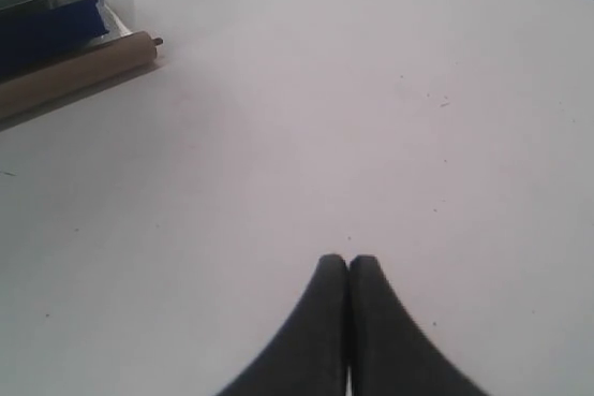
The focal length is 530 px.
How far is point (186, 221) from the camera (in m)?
0.33
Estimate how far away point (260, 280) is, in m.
0.31
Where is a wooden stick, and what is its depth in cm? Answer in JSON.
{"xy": [75, 74], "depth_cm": 39.3}
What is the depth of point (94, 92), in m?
0.40
